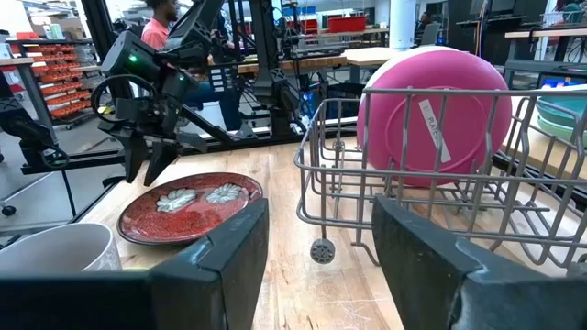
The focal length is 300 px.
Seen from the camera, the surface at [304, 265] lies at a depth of 0.345 m.
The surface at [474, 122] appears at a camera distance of 0.333 m.
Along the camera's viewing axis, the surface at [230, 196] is 0.488 m out.
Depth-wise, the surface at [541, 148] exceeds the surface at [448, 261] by 0.484 m.
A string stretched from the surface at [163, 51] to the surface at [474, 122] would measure 0.470 m.
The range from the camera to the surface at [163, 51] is 0.494 m.
